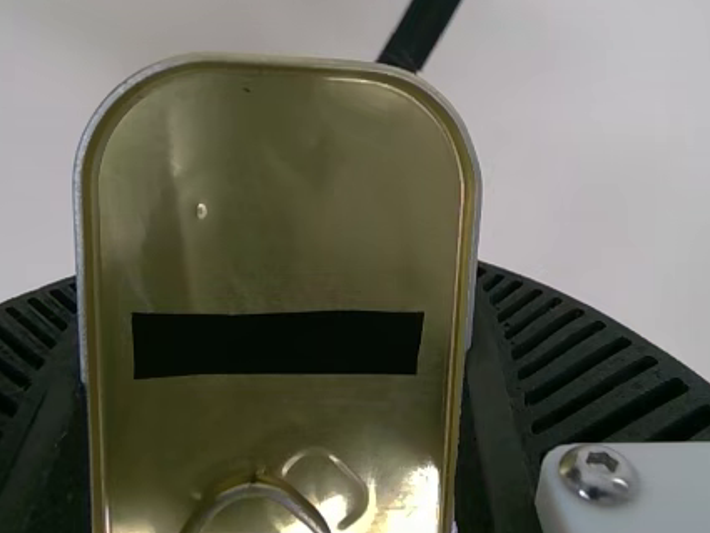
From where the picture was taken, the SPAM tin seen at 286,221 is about 9.1 centimetres away.
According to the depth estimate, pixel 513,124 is 29.9 centimetres from the camera.
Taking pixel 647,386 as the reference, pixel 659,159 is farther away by 24.2 centimetres.
